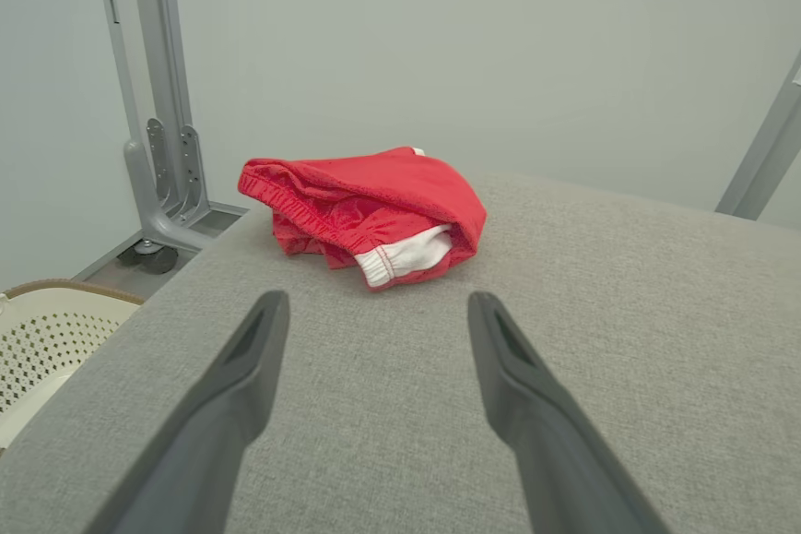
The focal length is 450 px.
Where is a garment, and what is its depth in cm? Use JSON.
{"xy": [365, 208], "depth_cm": 30.4}
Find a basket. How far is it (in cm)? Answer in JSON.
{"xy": [5, 361], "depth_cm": 60.0}
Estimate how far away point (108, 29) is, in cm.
66.9
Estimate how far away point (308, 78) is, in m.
0.774
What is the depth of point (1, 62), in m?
0.529
